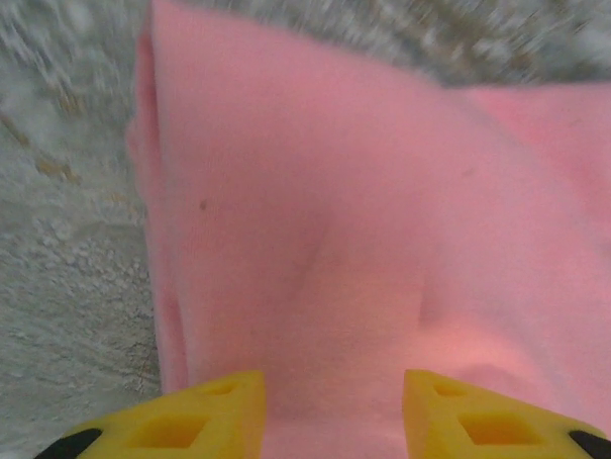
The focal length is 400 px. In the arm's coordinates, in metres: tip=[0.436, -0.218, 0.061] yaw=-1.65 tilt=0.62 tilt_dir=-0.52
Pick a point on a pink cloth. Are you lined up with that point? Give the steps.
Pink cloth: at (362, 222)
Going straight down, the gripper lands at: (309, 370)
Error right in the picture ≈ 0.016 m
Error up in the picture ≈ 0.045 m
Picture right, in the arm's axes = (cos(yaw), sin(yaw)) = (cos(-1.65), sin(-1.65)) = (-0.079, -0.997)
Picture up, in the arm's axes = (-sin(yaw), cos(yaw)) = (0.997, -0.079)
Move = error right * picture right + error up * picture up = 0.016 * (-0.079, -0.997) + 0.045 * (0.997, -0.079) = (0.044, -0.020) m
Goal = tip + move = (0.436, -0.218) + (0.044, -0.020) = (0.480, -0.238) m
Distance to move = sqrt(0.044^2 + (-0.020)^2) = 0.048 m
Lined up (within 0.02 m)? 0.048 >= 0.02, so no
